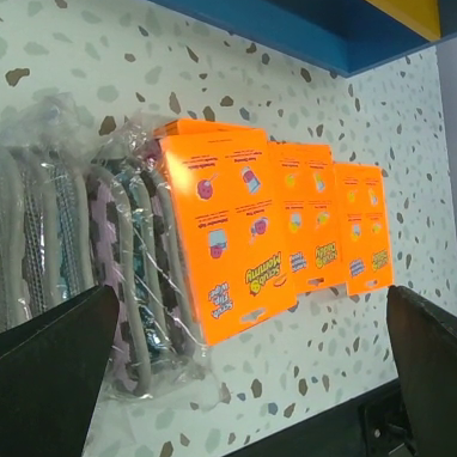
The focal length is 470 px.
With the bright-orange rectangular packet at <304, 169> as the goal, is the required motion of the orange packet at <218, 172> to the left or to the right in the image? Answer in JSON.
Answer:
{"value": "right"}
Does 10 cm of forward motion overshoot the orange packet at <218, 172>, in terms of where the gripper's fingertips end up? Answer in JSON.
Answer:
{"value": false}
